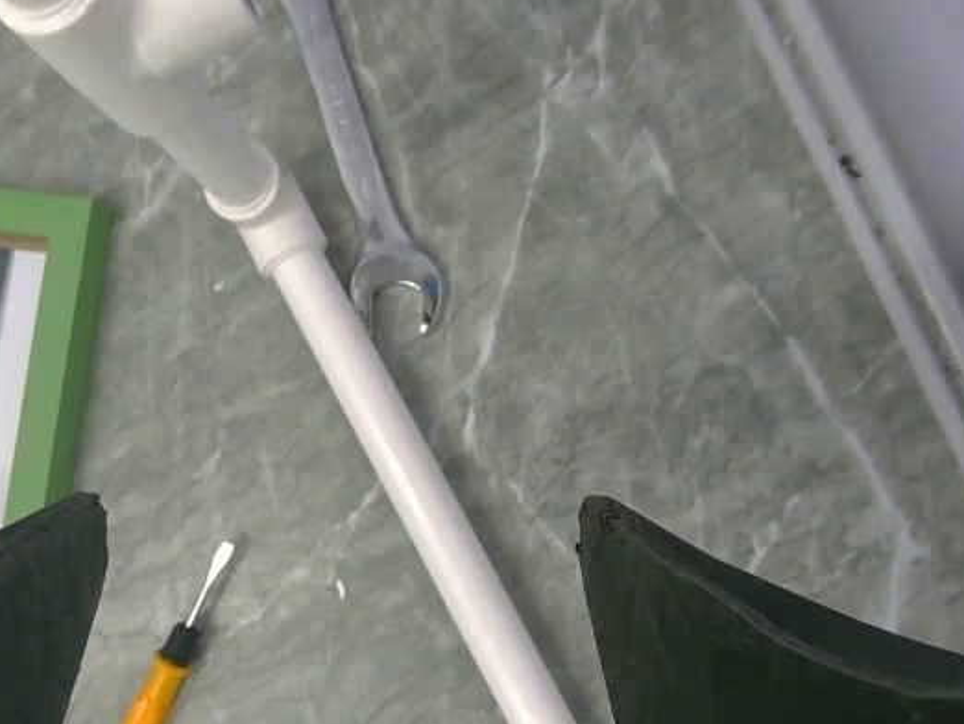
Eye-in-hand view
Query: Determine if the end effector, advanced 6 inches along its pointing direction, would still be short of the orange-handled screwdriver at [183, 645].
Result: No
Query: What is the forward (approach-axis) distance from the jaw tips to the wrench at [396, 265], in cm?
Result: 20.2 centimetres
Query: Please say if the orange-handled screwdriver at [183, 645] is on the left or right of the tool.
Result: Left
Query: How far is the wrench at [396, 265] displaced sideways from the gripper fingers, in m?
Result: 0.017 metres to the right
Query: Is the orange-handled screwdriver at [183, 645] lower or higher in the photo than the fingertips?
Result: Lower
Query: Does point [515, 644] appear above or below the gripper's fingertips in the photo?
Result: Below
